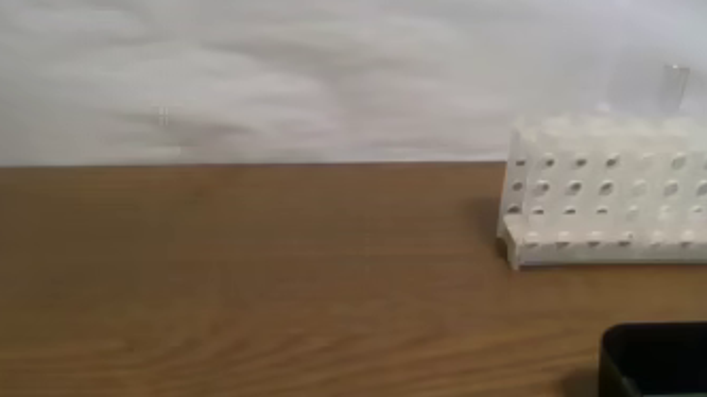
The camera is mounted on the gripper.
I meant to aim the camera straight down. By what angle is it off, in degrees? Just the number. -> 64
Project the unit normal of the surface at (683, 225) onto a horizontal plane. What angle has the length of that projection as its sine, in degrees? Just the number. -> 88
